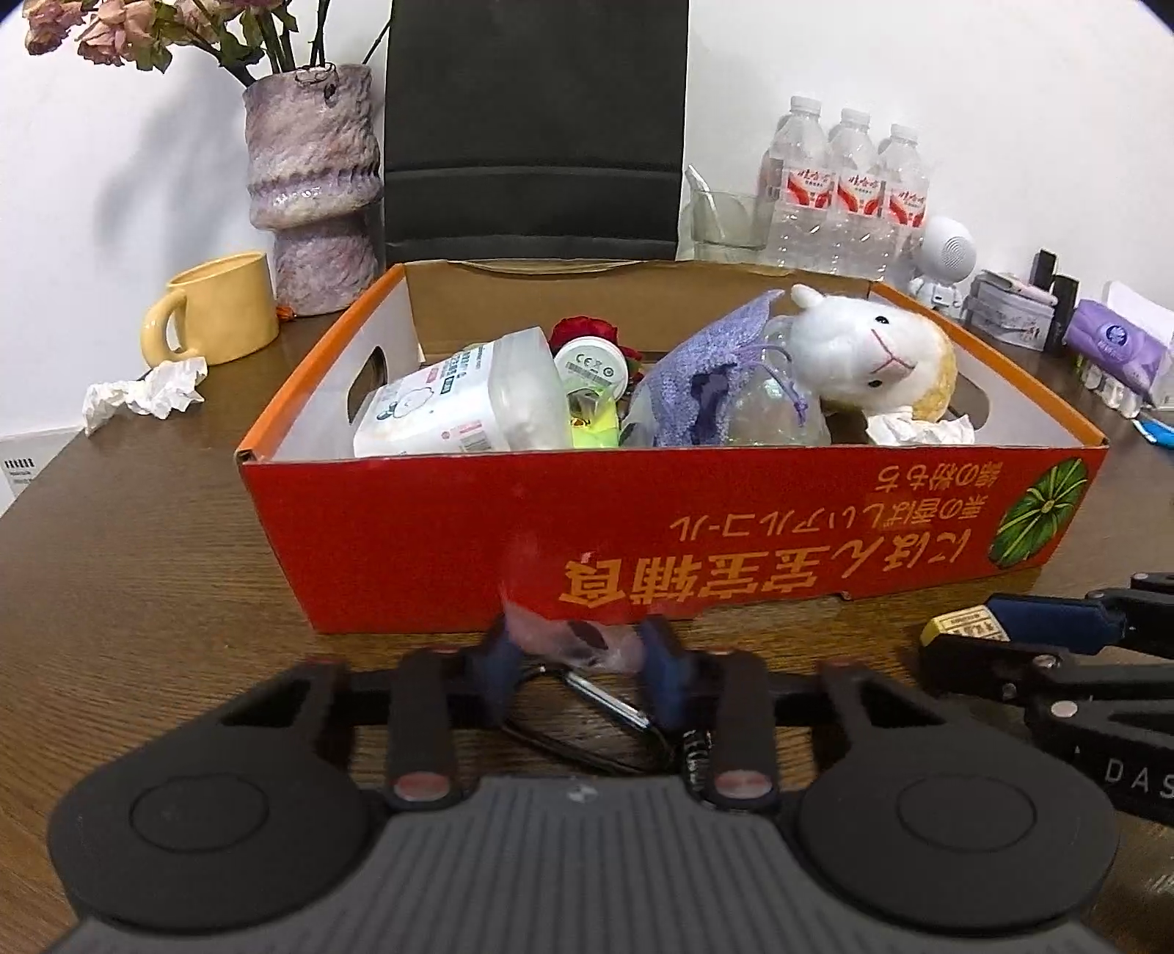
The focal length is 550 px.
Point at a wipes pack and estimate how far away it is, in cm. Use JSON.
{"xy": [441, 404], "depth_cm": 18.8}
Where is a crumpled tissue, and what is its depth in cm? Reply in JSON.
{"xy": [147, 390], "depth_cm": 30.2}
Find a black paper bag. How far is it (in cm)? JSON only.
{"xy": [536, 125], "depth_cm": 38.0}
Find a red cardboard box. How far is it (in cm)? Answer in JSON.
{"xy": [514, 529], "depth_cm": 14.4}
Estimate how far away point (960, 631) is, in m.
0.15
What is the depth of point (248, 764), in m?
0.06
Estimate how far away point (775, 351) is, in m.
0.22
